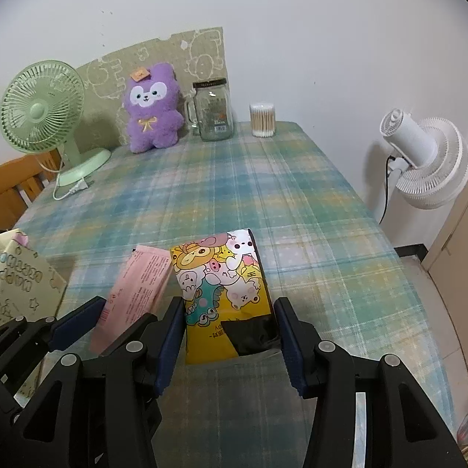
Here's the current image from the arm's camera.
**Question:** How far is the purple plush toy from where the picture was taken? I need it in cm. Digits only.
**Answer:** 41.6

**Question:** Tell me the distance from the camera to the yellow cartoon-animal tissue pack at <228, 317>. I need it in cm. Digits only.
**Answer:** 10.5

**Question:** Would the yellow cartoon-animal tissue pack at <228, 317> make it through a 3 centimeters-wide passage? Reply YES or NO.
**Answer:** NO

**Question:** In the actual world, the purple plush toy at <150, 100> is how far from the yellow cartoon-animal tissue pack at <228, 317>? I need it in cm. Digits only.
**Answer:** 51.1

